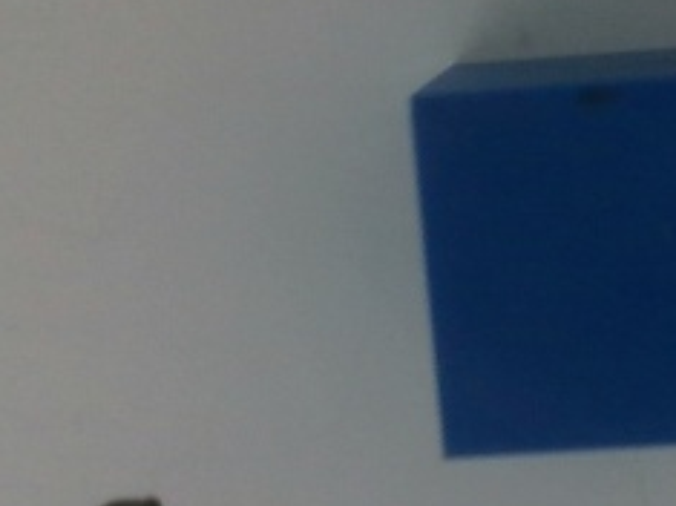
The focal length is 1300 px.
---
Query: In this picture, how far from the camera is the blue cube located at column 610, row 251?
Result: Close to 16.4 cm.
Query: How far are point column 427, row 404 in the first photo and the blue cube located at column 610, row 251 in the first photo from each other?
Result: It comes to 6.8 cm.
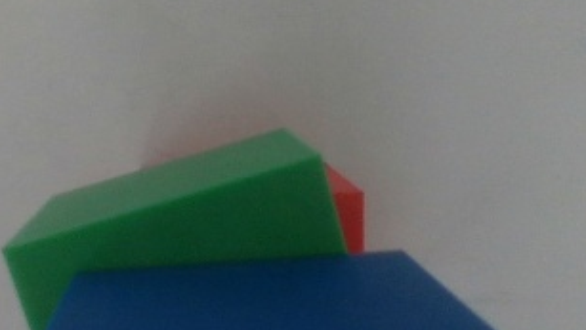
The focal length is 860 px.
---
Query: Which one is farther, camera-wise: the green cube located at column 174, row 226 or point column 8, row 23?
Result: The more distant is point column 8, row 23.
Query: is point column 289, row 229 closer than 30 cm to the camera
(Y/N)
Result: Y
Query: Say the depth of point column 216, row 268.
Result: Close to 13.1 cm.
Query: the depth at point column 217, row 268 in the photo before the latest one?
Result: About 22.4 cm from the camera.
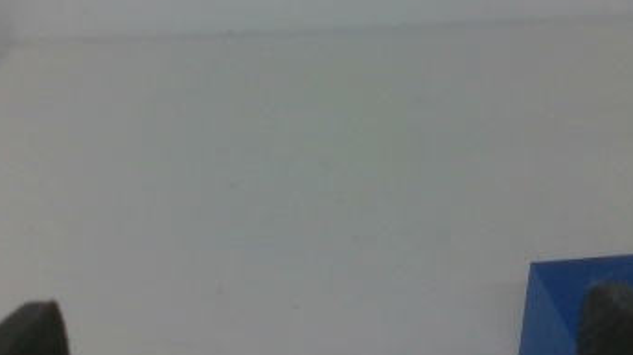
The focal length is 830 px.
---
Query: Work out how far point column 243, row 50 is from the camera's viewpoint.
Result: 60.2 cm.
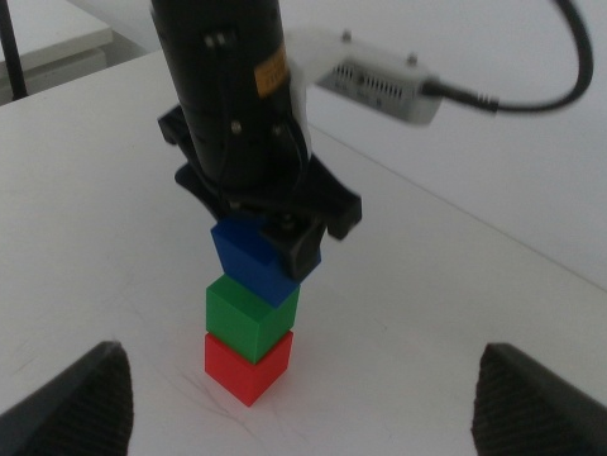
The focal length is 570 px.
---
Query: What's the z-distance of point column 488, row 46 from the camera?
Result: Depth: 56.9 cm.
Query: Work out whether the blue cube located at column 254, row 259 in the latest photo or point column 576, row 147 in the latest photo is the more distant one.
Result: Point column 576, row 147 in the latest photo is further.
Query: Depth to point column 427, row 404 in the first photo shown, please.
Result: Roughly 22.4 cm from the viewpoint.
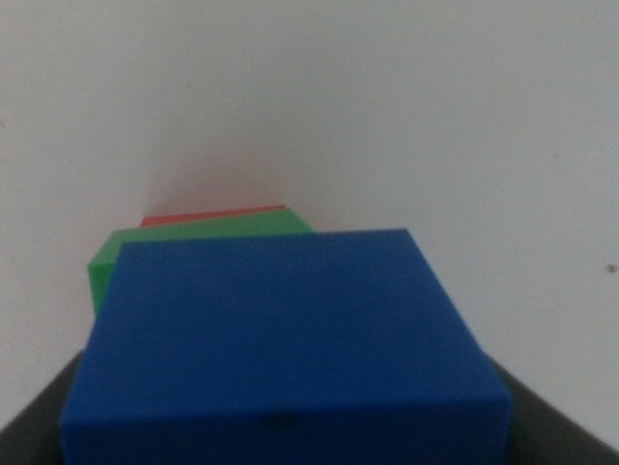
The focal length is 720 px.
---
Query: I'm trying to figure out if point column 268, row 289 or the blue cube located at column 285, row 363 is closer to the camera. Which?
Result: Pretty sure it's the blue cube located at column 285, row 363.
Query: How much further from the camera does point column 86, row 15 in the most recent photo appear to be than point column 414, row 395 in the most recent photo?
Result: 13.3 cm behind.
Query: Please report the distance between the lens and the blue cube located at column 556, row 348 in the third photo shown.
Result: It's roughly 29.9 cm from the lens.
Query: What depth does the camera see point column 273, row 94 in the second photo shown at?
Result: About 22.6 cm from the camera.
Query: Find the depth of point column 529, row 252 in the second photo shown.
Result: Maybe 24.1 cm.
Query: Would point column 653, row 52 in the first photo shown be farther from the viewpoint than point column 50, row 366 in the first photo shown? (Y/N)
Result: N
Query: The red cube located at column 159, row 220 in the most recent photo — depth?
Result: Depth: 24.2 cm.
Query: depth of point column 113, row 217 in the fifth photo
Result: 23.9 cm or so.
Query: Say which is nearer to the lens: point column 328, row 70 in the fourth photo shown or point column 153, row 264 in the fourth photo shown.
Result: Point column 328, row 70 in the fourth photo shown is closest.
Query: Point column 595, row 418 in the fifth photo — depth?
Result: About 28.3 cm from the camera.
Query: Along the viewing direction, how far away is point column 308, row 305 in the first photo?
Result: It's about 22.3 cm away.
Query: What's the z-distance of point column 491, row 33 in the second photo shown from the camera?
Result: Maybe 23.2 cm.
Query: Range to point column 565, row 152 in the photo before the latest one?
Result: 56.7 cm or so.
